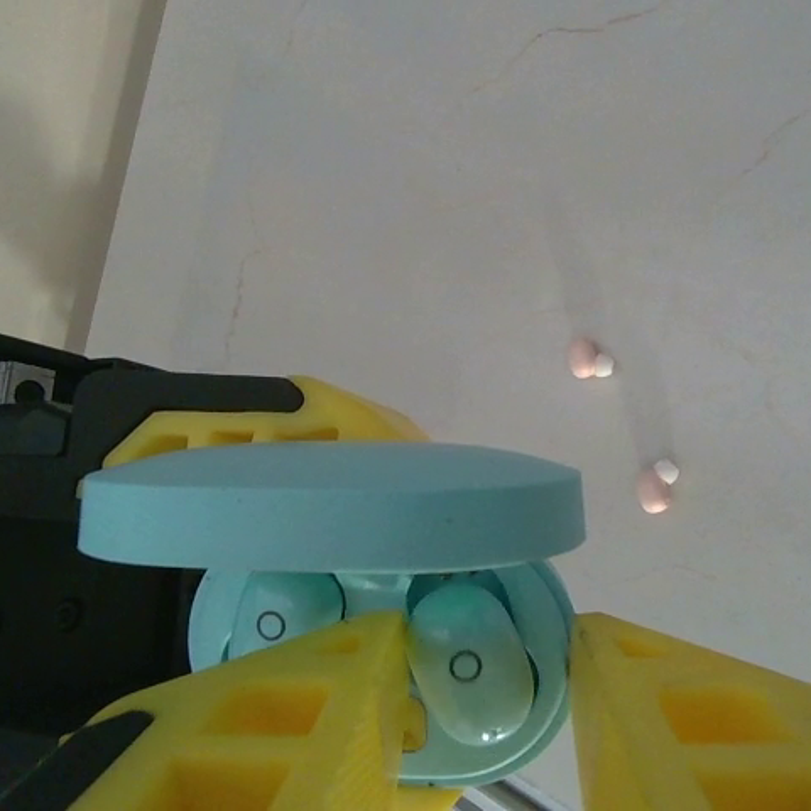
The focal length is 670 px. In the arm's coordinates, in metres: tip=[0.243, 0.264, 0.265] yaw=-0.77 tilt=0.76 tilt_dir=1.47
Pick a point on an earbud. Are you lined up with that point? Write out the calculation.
Earbud: pixel (470, 663)
Going straight down, the gripper lands at: (489, 642)
Error right in the image ≈ 0.002 m
Error up in the image ≈ -0.001 m
Image right, in the arm's axes = (cos(yaw), sin(yaw)) = (cos(-0.77), sin(-0.77)) = (0.718, -0.696)
Image up, in the arm's axes = (-sin(yaw), cos(yaw)) = (0.696, 0.718)
Move = error right × image right + error up × image up = 0.002 × (0.718, -0.696) + (-0.001) × (0.696, 0.718) = (0.001, -0.002) m
New position = tip + move = (0.243, 0.264) + (0.001, -0.002) = (0.244, 0.262) m
Distance to move = √(0.001² + (-0.002)²) = 0.002 m
Lined up (within 0.02 m)? 0.002 < 0.02, so yes
